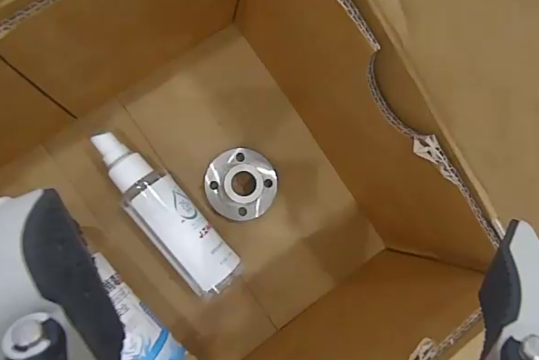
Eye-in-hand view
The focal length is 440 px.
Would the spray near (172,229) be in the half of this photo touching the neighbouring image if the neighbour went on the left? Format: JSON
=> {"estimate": "yes"}
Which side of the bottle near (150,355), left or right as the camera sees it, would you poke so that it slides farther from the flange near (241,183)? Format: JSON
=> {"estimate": "right"}
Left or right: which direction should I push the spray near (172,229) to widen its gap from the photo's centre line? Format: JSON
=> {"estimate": "left"}
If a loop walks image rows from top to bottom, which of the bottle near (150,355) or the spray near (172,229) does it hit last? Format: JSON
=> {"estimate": "the bottle"}
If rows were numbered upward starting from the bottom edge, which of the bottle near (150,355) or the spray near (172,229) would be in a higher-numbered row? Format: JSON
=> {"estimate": "the spray"}
